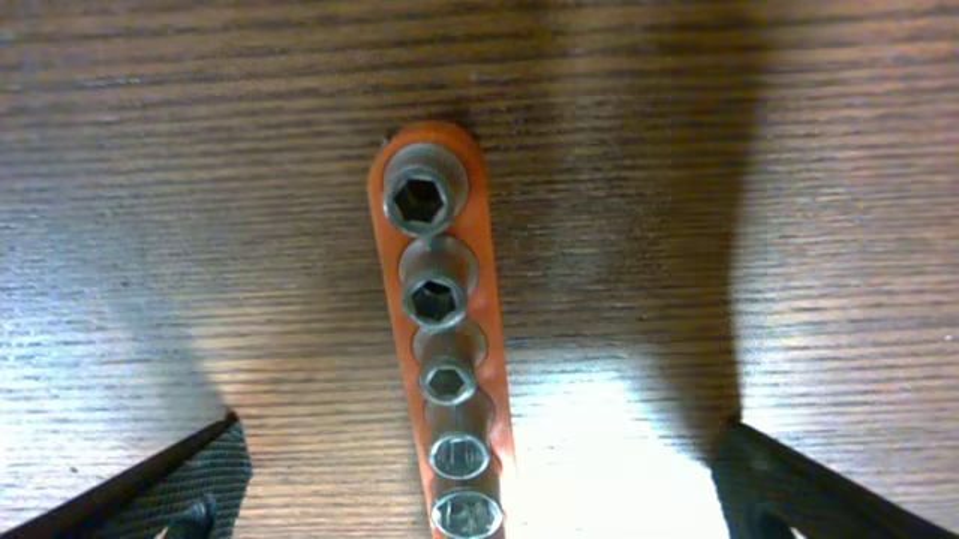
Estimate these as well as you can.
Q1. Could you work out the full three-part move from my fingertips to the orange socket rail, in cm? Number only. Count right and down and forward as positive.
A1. -0.5, -6.0, -0.1

